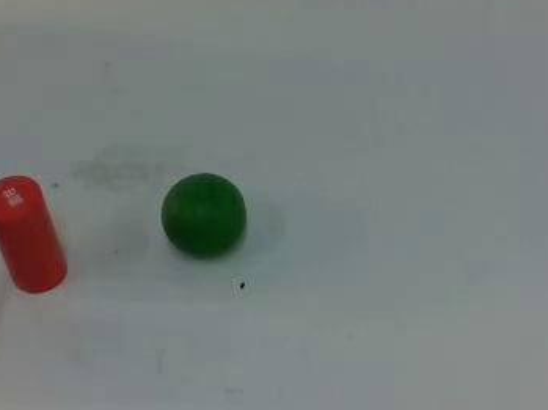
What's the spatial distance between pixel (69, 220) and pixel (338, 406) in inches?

7.4

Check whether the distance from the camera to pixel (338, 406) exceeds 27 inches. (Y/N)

N

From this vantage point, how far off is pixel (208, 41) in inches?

25.0

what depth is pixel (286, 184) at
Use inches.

21.3

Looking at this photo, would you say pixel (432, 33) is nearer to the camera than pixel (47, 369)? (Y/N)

N

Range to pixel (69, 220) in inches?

20.8

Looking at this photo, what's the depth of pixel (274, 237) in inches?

20.2

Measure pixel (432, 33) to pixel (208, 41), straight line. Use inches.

5.8

